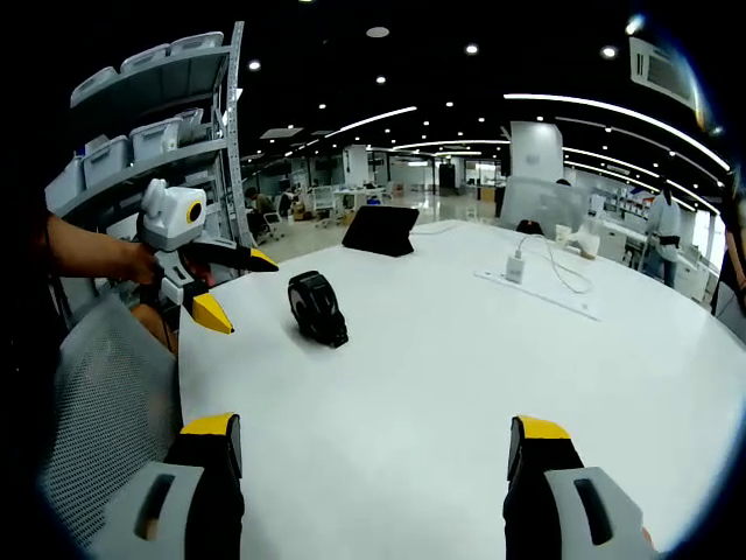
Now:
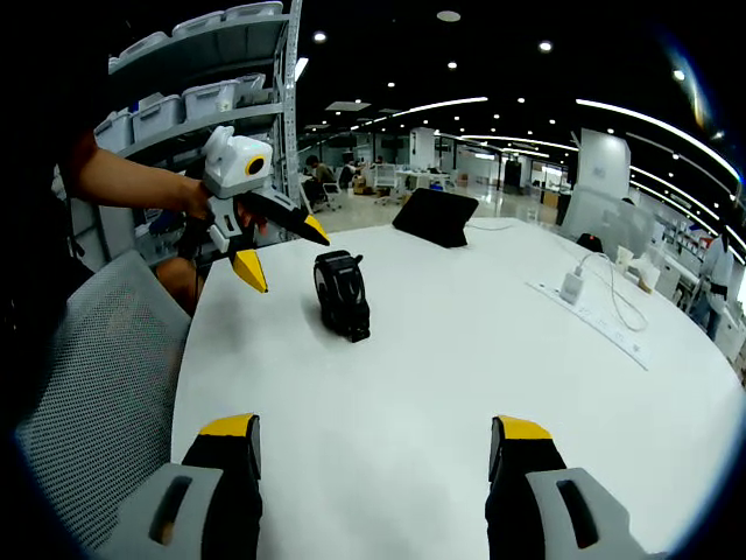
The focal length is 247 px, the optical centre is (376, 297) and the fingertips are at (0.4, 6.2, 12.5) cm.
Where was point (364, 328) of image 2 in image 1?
[342, 334]
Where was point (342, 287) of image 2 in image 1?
[319, 301]
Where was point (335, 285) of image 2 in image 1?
[312, 300]
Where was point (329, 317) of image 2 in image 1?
[309, 330]
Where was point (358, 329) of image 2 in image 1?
[337, 336]
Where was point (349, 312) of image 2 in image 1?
[327, 321]
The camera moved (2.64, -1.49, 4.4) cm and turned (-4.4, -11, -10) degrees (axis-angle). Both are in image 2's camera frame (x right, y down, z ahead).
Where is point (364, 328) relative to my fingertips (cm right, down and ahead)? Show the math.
Same point in image 1: (342, 334)
Lens distortion: small
Without the rotation = (342, 334) rotated by (4.4, 11, 10) degrees = (385, 312)
Shift in x = 385 - 364 = 21 px
Pixels from centre = 385 - 376 = 9 px
Depth = (focal length * move right - pixels from centre * move ahead) / shift = (247 * 2.64 - 9 * 4.4) / 21 = (652.08 - 39.6) / 21 = 612.48 / 21 = 29.2 cm
Right of the camera = (x - centre x) * depth / focal length = (364 - 376) * 29.2 / 247 = -1.4 cm
Down from the camera = (y - centre y) * depth / focal length = (328 - 297) * 29.2 / 247 = 3.7 cm
Offset = (right, down, depth) - fingertips = (-1.4, 3.7, 29.2) - (0.4, 6.2, 12.5) = (-1.8, -2.5, 16.7) cm
Would closing now pinch that exact spot? no
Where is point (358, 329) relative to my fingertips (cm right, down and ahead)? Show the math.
Same point in image 1: (337, 336)
Lens distortion: small
Without the rotation = (337, 336) rotated by (4.4, 11, 10) degrees = (380, 313)
Shift in x = 380 - 358 = 22 px
Pixels from centre = 380 - 376 = 4 px
Depth = (focal length * move right - pixels from centre * move ahead) / shift = (247 * 2.64 - 4 * 4.4) / 22 = (652.08 - 17.6) / 22 = 634.48 / 22 = 28.8 cm
Right of the camera = (x - centre x) * depth / focal length = (358 - 376) * 28.8 / 247 = -2.1 cm
Down from the camera = (y - centre y) * depth / focal length = (329 - 297) * 28.8 / 247 = 3.7 cm
Offset = (right, down, depth) - fingertips = (-2.1, 3.7, 28.8) - (0.4, 6.2, 12.5) = (-2.5, -2.5, 16.3) cm
Would closing now pinch that exact spot? no
